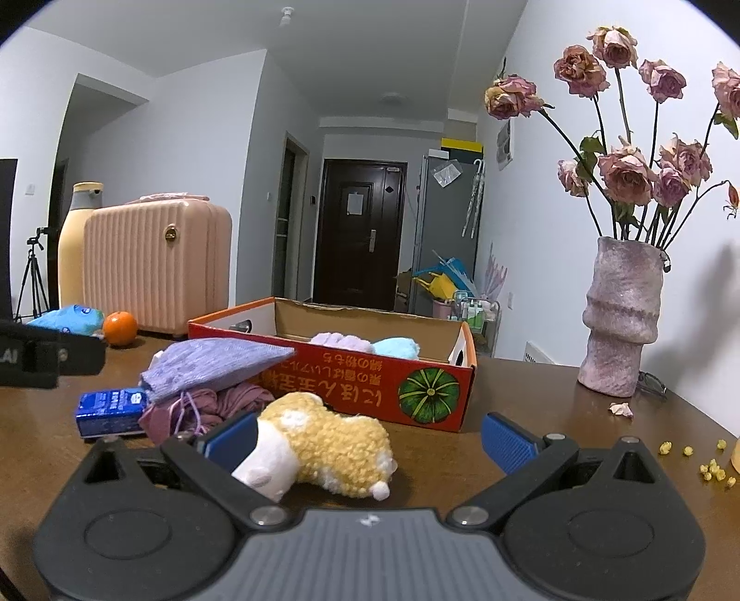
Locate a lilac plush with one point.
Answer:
[340, 345]

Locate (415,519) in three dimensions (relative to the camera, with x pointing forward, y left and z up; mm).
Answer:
(56, -8, -34)

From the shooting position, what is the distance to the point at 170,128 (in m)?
2.447

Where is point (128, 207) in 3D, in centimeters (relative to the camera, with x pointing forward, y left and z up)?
(47.0, 43.1, 22.4)

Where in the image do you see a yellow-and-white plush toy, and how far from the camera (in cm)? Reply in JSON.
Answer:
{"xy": [323, 448], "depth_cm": 21.5}

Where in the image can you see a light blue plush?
[397,347]

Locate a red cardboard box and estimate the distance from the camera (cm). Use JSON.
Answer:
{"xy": [351, 370], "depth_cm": 33.8}

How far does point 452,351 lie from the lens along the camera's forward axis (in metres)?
0.541

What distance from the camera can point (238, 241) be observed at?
2.680 meters

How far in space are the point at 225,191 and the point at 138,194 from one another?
42.10 inches

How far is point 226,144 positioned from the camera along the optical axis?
8.071ft

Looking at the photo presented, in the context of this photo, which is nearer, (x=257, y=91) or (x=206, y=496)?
(x=206, y=496)

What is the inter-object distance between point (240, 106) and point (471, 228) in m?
2.343

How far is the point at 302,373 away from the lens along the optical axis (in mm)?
352

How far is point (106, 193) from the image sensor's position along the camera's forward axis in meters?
2.645

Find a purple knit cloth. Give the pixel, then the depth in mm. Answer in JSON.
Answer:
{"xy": [208, 361], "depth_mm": 254}

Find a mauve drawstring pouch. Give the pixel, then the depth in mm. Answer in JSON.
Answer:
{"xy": [208, 407], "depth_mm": 246}

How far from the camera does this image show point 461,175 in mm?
2770

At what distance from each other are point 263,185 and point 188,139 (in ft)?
2.910

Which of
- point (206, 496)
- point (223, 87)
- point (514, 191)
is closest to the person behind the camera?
point (206, 496)

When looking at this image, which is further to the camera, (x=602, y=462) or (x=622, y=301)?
(x=622, y=301)

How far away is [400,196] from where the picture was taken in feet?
14.906

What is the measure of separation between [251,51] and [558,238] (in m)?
3.050
